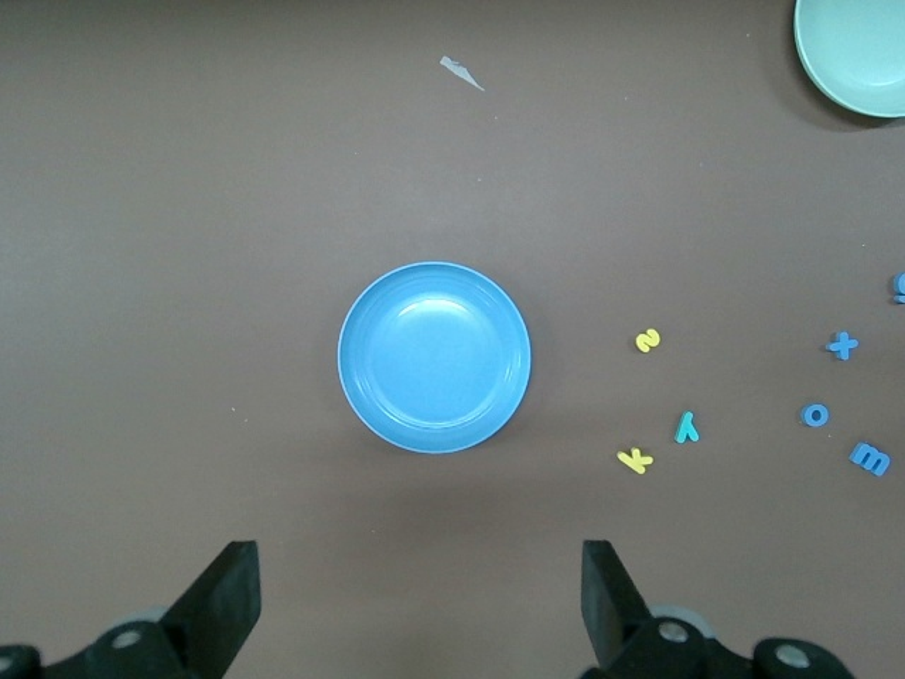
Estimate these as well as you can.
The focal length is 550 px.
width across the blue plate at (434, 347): 19.6 centimetres
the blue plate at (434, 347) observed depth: 57.9 centimetres
